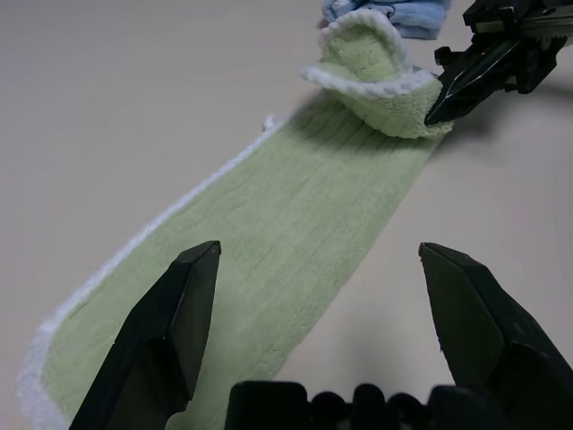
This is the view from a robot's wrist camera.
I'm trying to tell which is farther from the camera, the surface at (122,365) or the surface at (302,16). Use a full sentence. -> Comparing the surface at (302,16) and the surface at (122,365), the more distant object is the surface at (302,16).
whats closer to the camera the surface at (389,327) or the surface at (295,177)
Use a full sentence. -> The nearer to the camera, of the surface at (389,327) and the surface at (295,177), is the surface at (389,327).
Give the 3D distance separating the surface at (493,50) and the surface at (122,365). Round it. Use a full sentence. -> Taking depth into account, the surface at (493,50) and the surface at (122,365) are 27 centimetres apart.
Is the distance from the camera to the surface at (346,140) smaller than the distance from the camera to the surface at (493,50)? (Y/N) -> N.
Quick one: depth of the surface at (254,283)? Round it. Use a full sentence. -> In this image, the depth of the surface at (254,283) is roughly 20 centimetres.
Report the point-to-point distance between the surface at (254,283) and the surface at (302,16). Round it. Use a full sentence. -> The surface at (254,283) and the surface at (302,16) are 46 centimetres apart.
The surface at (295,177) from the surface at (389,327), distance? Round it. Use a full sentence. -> Taking depth into account, the surface at (295,177) and the surface at (389,327) are 12 centimetres apart.
